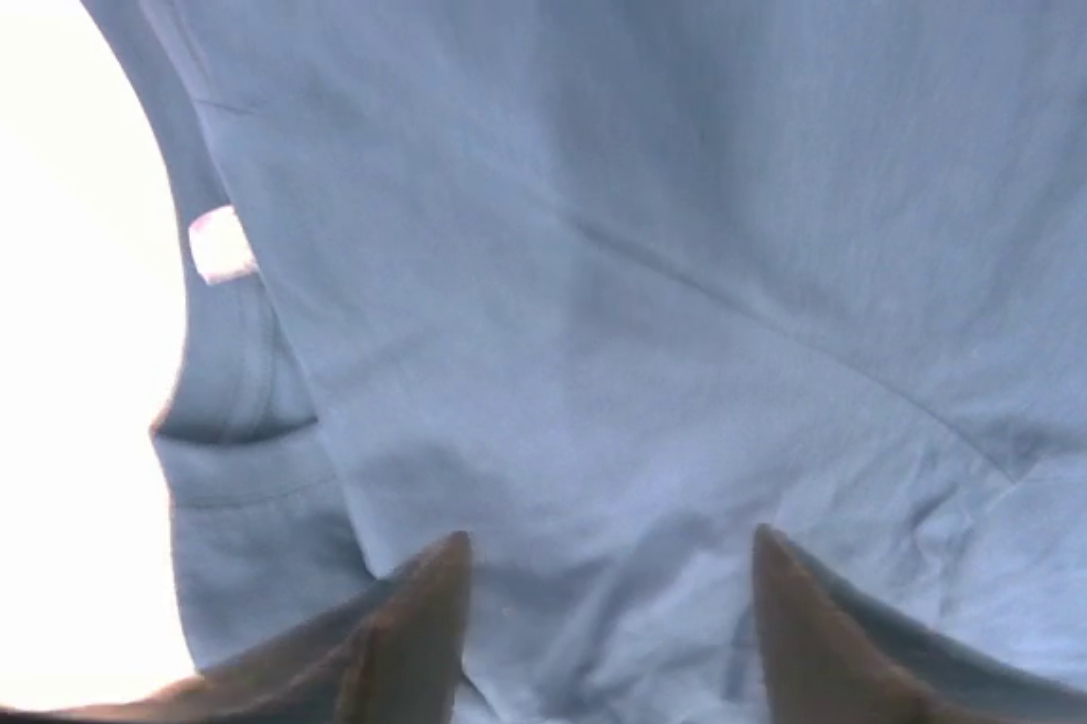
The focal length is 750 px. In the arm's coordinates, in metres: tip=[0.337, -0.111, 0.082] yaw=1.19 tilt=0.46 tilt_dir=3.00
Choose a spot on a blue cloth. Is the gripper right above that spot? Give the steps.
Blue cloth: pixel (633, 283)
Where the gripper would land: (638, 417)
Error right in the picture ≈ -0.001 m
Error up in the picture ≈ 0.038 m
Picture right, in the arm's axes = (cos(yaw), sin(yaw)) = (cos(1.19), sin(1.19)) = (0.372, 0.928)
Picture up, in the arm's axes = (-sin(yaw), cos(yaw)) = (-0.928, 0.372)
Move = error right × picture right + error up × picture up = -0.001 × (0.372, 0.928) + 0.038 × (-0.928, 0.372) = (-0.036, 0.013) m
New position = tip + move = (0.337, -0.111) + (-0.036, 0.013) = (0.301, -0.098) m
Length of the move = √((-0.036)² + 0.013²) = 0.038 m
Lined up (within 0.02 m)? 0.038 ≥ 0.02, so no
